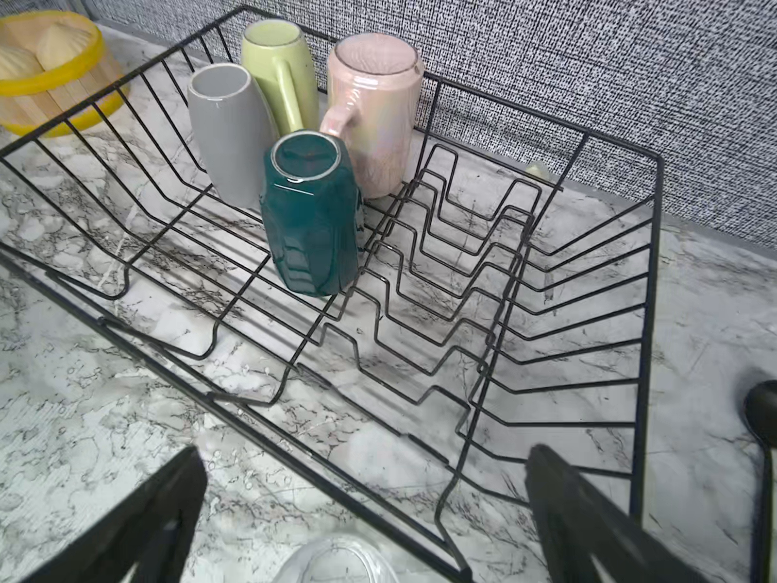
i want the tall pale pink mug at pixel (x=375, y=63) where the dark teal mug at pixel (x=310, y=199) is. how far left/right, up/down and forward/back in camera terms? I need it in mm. left: 43 mm, down: 120 mm, back: 64 mm
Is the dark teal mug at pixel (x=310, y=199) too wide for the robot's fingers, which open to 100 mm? no
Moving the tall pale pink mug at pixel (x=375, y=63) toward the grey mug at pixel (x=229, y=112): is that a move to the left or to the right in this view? left
